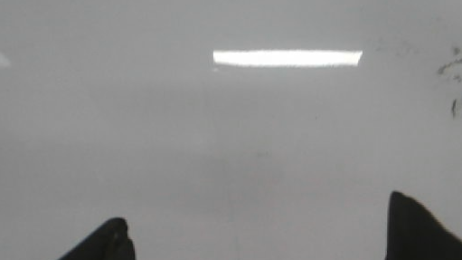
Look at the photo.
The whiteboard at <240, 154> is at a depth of thirty-seven centimetres.
